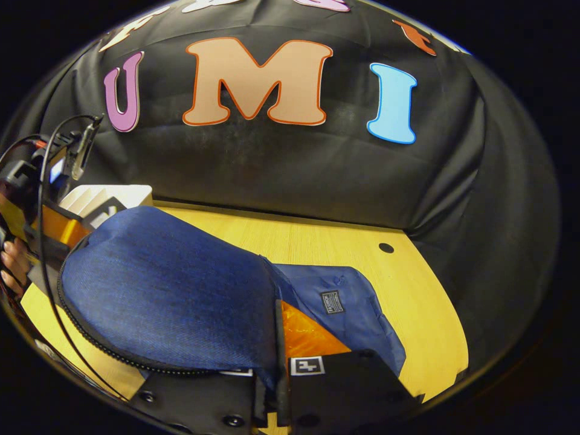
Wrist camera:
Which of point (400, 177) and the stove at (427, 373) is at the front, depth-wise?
This image doesn't seem to have a stove in it.

